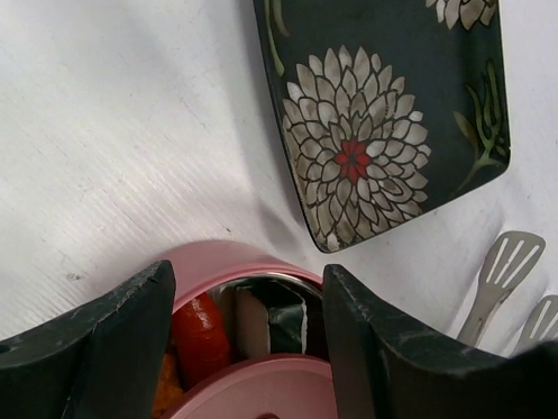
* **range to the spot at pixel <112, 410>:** 89 mm
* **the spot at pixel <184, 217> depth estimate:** 256 mm
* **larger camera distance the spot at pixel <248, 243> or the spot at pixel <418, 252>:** the spot at pixel <418, 252>
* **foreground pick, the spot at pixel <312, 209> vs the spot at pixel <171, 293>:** the spot at pixel <171, 293>
